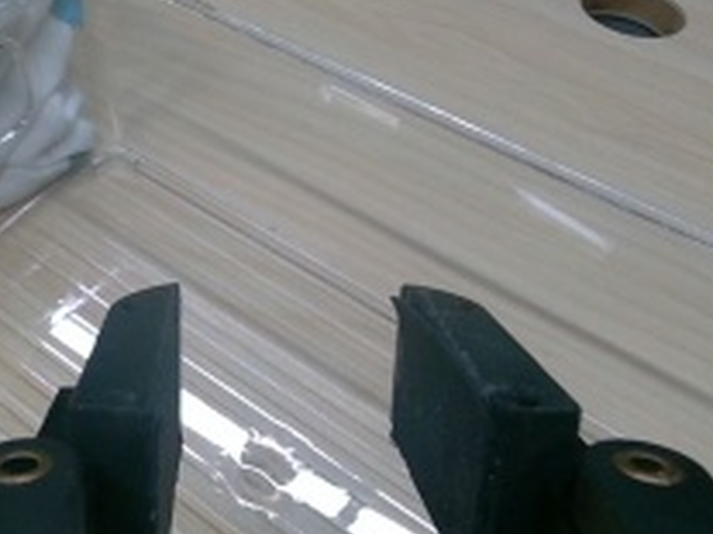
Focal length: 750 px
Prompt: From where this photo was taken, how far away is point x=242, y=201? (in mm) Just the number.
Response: 276

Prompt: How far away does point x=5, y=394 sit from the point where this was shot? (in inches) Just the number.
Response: 8.2

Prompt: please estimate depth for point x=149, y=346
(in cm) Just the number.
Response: 8.4

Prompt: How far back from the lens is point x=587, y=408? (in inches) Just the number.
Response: 9.4

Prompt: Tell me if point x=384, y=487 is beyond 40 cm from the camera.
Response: no

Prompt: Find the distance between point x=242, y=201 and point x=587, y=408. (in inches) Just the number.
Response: 5.3

